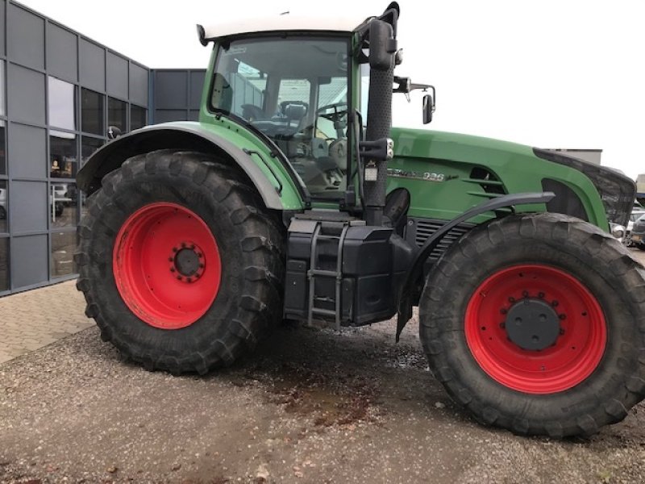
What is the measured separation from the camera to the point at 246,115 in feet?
13.2

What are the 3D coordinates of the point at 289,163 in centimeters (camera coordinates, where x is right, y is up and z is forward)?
(-24, 57, 383)

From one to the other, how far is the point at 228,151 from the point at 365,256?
1.18 metres

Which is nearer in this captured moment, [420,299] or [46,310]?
[420,299]

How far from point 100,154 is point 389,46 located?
2399mm

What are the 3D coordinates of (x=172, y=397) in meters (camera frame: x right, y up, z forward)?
(-0.96, -1.00, 3.37)

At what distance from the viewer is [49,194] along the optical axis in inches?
284

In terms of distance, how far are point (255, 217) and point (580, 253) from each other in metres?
1.99

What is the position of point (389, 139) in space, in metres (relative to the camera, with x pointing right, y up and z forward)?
(0.44, 0.66, 3.40)

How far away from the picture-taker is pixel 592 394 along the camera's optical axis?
112 inches

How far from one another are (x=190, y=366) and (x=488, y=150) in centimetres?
254

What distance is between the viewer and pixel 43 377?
3723mm

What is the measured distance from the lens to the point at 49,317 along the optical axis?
548 centimetres

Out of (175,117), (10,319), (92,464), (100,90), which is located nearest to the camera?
(92,464)

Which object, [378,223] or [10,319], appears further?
[10,319]

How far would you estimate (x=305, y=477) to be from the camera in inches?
98.3

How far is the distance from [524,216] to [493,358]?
0.87 m

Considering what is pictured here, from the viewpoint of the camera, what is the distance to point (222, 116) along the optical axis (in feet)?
13.3

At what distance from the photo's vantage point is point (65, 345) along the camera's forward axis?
4.45m

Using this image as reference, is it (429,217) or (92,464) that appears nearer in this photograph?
(92,464)

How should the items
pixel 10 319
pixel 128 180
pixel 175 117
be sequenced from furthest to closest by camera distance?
pixel 175 117
pixel 10 319
pixel 128 180

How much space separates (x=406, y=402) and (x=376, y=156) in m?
1.62

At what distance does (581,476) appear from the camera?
2.55m
